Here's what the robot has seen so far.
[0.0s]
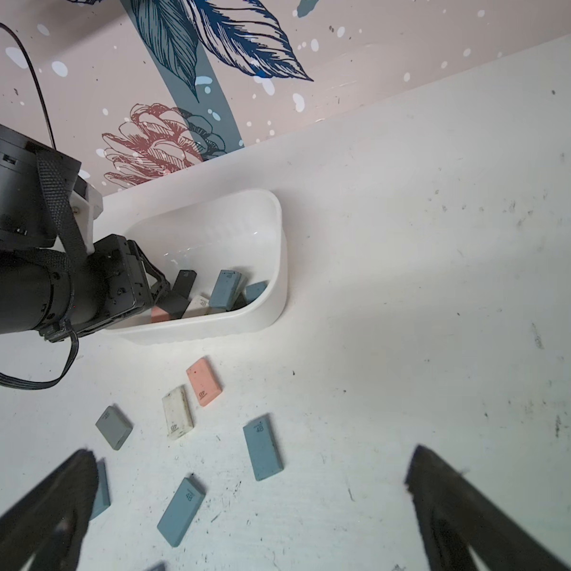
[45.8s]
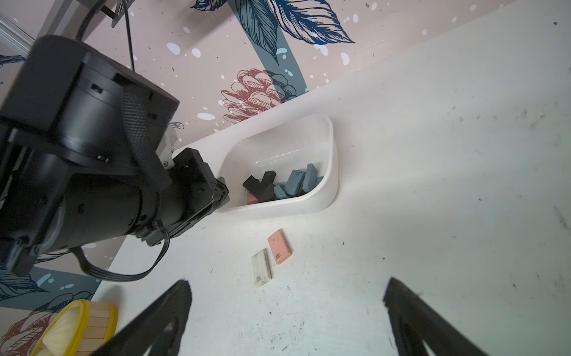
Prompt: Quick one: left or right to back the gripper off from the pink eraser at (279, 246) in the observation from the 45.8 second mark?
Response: Right.

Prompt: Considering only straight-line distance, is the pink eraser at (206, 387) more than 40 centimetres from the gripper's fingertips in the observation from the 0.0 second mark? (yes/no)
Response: No.

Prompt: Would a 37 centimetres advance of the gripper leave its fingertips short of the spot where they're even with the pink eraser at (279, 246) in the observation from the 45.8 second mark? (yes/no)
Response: No.

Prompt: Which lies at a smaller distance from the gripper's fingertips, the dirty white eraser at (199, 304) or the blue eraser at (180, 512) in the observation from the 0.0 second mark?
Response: The blue eraser.

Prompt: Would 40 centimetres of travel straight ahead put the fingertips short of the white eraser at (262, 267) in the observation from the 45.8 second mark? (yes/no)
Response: No.

